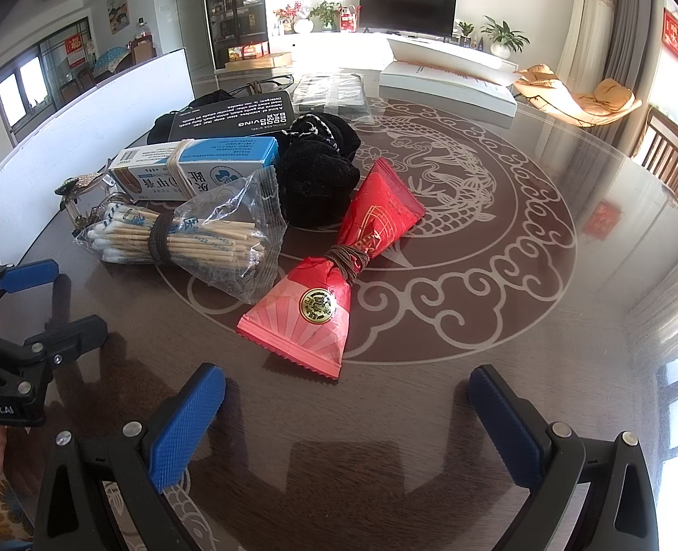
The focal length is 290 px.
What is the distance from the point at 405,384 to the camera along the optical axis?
0.375 ft

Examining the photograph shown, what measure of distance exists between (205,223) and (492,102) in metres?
0.414

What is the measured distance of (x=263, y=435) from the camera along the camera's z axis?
0.101 meters

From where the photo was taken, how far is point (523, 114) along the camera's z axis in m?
0.343

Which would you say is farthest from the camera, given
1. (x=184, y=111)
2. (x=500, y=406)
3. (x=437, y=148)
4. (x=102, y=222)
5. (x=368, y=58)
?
(x=368, y=58)

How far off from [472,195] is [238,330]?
0.183m

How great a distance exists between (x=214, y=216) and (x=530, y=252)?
192 millimetres

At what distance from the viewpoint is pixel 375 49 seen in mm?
2011

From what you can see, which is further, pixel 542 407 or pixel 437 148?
pixel 437 148

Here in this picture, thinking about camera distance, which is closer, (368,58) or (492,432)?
(492,432)

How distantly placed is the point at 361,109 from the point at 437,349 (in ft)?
0.839

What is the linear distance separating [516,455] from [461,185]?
191mm

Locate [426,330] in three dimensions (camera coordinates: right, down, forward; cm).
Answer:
(4.1, 2.6, 13.0)

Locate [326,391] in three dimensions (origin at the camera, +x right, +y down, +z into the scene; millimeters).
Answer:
(-5, 48, 113)

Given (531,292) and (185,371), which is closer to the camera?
(185,371)

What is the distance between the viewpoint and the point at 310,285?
0.115 m

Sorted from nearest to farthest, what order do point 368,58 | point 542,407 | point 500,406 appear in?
point 500,406 → point 542,407 → point 368,58

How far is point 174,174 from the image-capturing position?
16.1 centimetres

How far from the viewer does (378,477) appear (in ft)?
0.298

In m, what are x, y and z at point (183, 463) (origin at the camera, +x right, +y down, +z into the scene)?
(-0.048, 0.057, 0.065)

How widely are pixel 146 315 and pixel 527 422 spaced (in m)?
0.180

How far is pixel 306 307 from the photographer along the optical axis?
0.112 meters

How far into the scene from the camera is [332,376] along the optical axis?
4.44 inches
